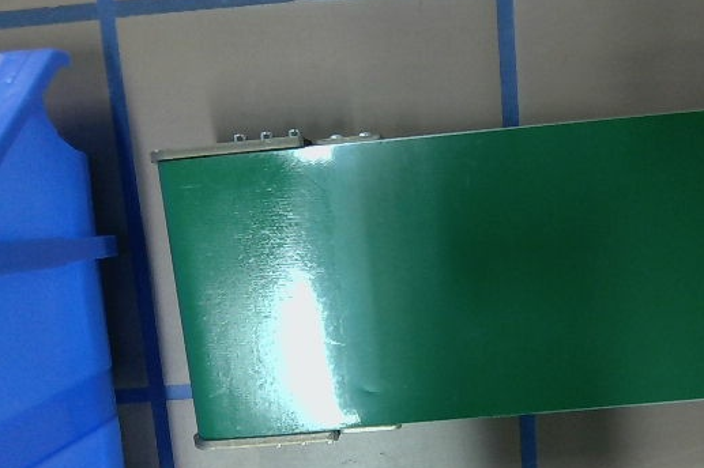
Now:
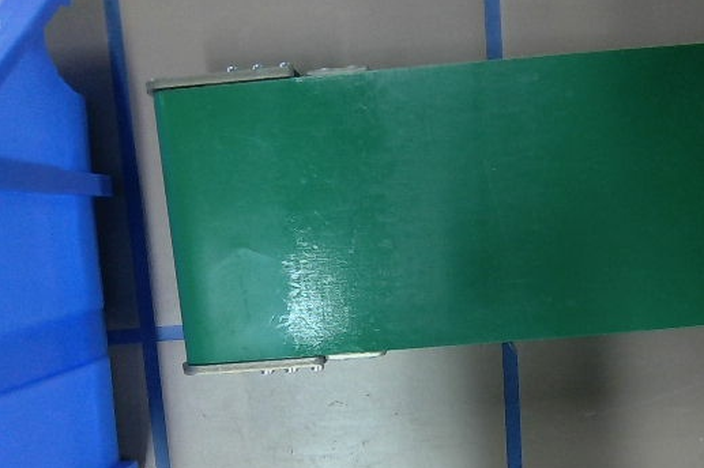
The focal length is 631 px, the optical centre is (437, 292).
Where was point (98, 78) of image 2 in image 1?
[100, 132]
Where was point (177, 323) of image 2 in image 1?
[186, 382]
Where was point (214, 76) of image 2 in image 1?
[220, 147]
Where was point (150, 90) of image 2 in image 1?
[154, 160]
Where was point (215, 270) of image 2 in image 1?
[225, 343]
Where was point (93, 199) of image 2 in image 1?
[98, 262]
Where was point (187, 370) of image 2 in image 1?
[198, 444]
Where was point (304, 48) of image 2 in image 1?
[312, 101]
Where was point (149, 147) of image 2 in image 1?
[154, 204]
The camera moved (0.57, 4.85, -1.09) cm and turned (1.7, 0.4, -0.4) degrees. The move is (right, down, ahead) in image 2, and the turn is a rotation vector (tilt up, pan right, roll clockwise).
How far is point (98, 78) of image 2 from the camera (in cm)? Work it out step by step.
Match in image 1: (100, 132)
Lens distortion: small
Corrected for the turn = (100, 132) rotated by (-1.7, -0.4, 0.4) degrees = (98, 149)
Disparity in y = 149 - 78 = 71 px
Pixels from centre = 149 - 292 = -143 px
Depth = (focal length * move down - pixels from centre * move ahead) / disparity = (631 * 4.85 - (-143) * (-1.09)) / 71 = (3060.35 - 155.87) / 71 = 2904.48 / 71 = 40.9 cm
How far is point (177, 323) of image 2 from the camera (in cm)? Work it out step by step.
Match in image 1: (186, 382)
Lens distortion: small
Corrected for the turn = (186, 382) rotated by (-1.7, -0.4, 0.4) degrees = (179, 400)
Disparity in y = 400 - 323 = 77 px
Pixels from centre = 400 - 292 = 108 px
Depth = (focal length * move down - pixels from centre * move ahead) / disparity = (631 * 4.85 - 108 * (-1.09)) / 77 = (3060.35 - (-117.72)) / 77 = 3178.07 / 77 = 41.3 cm
